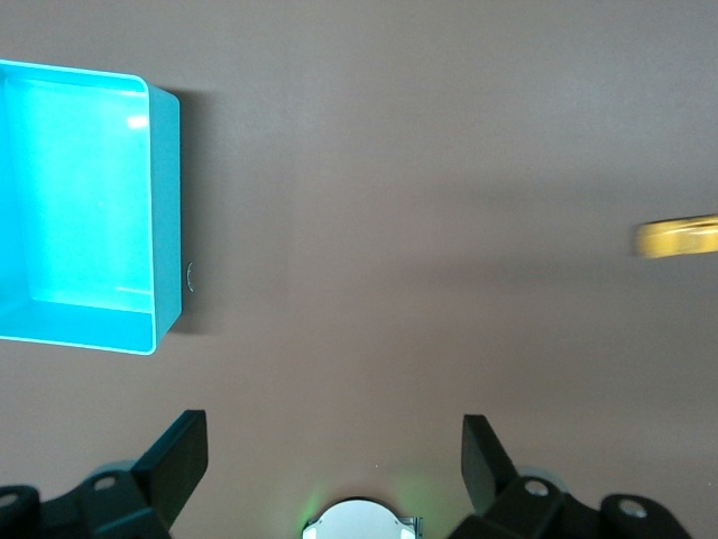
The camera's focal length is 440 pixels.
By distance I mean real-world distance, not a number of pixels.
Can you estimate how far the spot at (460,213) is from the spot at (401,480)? roughly 43.6 centimetres
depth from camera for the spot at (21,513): About 9.6 centimetres from the camera.
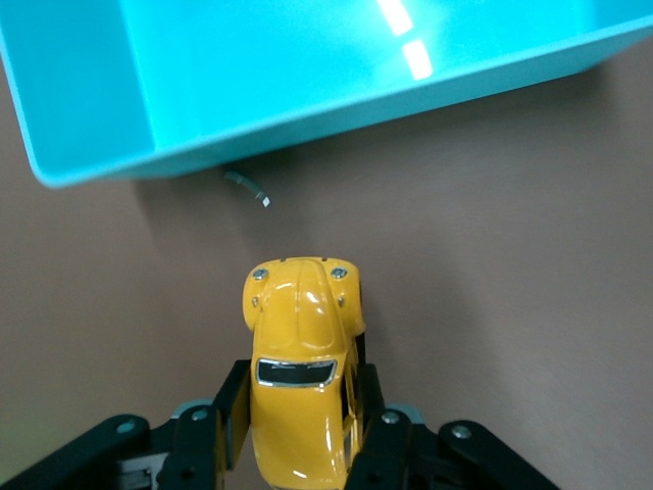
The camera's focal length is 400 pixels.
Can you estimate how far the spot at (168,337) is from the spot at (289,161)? roughly 17.4 centimetres
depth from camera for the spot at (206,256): About 30.9 centimetres from the camera.
